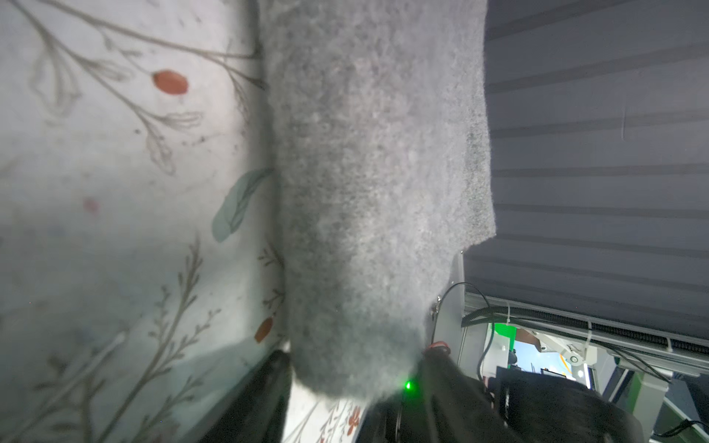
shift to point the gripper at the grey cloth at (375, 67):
6 mm to the right, then 92 mm up.
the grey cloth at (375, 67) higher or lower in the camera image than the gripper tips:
Higher.
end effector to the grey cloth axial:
17 mm.
